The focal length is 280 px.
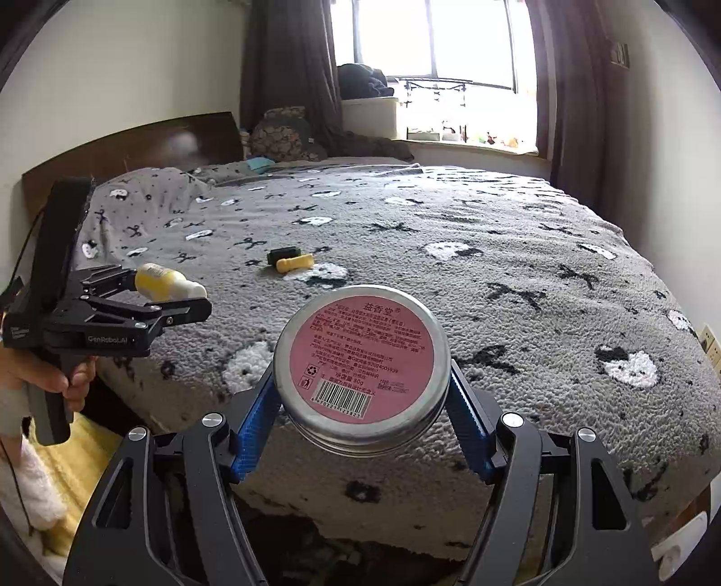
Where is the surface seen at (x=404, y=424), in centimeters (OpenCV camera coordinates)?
(1.4, 4.0, 8.0)

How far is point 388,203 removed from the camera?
2.160 feet

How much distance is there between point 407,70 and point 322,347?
8.704 feet

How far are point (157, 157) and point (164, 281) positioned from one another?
4.947 feet

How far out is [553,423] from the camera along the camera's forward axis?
6.27 inches

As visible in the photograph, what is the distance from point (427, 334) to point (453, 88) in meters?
2.290

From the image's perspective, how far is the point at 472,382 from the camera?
208mm

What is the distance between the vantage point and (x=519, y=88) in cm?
153.1

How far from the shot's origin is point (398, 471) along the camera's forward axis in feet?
0.556

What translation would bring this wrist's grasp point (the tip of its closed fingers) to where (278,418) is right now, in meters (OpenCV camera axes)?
(-0.068, 0.065, 0.077)

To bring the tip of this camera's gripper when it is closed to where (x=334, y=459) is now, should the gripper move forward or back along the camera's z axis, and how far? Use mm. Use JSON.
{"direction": "forward", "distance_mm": 55}

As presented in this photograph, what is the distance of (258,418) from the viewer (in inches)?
3.19

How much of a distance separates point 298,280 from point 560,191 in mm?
1098

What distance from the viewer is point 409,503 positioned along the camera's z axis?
0.535ft

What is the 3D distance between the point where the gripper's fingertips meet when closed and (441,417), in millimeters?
100

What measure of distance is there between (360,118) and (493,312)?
70.66 inches

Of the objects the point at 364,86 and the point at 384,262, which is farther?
the point at 364,86

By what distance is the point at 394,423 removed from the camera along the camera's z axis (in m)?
0.080

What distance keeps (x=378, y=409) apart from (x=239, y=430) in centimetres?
4.4

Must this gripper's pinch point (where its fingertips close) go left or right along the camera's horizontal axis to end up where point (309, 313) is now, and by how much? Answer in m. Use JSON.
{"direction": "left", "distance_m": 0.021}

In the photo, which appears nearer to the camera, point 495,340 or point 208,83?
point 495,340

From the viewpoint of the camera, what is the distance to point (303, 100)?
1531mm

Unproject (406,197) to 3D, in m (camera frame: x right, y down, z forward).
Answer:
(0.123, -0.259, 0.693)

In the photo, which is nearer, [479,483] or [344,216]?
[479,483]

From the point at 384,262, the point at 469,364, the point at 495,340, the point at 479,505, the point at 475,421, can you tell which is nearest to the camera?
the point at 475,421

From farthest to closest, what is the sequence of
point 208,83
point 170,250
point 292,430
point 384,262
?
point 208,83 → point 170,250 → point 384,262 → point 292,430

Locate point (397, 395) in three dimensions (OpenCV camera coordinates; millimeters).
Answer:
(12, 32, 86)
